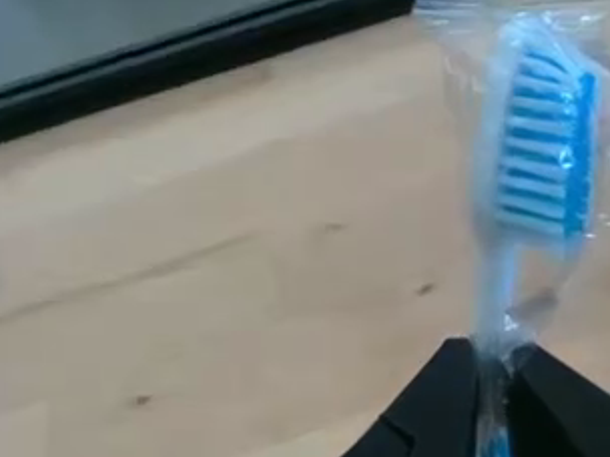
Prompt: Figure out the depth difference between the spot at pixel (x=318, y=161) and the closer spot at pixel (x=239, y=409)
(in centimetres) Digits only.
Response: 5.8

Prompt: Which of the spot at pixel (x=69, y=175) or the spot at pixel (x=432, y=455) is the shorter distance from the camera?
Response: spot at pixel (x=432, y=455)

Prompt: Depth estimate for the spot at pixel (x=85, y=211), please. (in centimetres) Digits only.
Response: 31.8

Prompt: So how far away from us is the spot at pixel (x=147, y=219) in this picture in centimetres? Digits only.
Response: 30.2

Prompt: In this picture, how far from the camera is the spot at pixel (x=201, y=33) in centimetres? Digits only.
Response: 34.7

